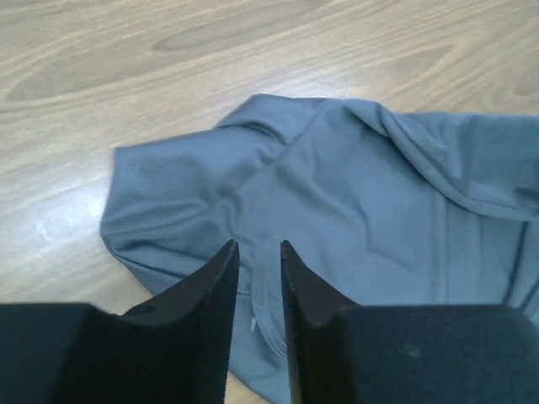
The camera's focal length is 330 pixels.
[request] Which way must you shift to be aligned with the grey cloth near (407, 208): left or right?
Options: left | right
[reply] right
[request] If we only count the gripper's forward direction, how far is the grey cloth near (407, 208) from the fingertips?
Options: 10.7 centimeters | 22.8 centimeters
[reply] 10.7 centimeters
